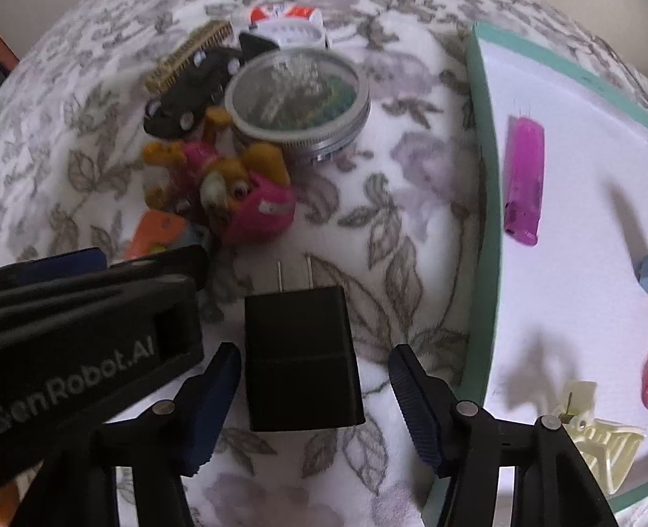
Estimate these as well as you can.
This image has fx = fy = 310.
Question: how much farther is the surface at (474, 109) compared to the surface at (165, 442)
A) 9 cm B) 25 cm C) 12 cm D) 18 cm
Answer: A) 9 cm

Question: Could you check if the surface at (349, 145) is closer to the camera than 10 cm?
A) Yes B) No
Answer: B) No

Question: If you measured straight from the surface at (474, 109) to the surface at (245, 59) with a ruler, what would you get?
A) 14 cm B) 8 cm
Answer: A) 14 cm

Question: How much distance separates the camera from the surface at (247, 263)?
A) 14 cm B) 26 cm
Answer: A) 14 cm

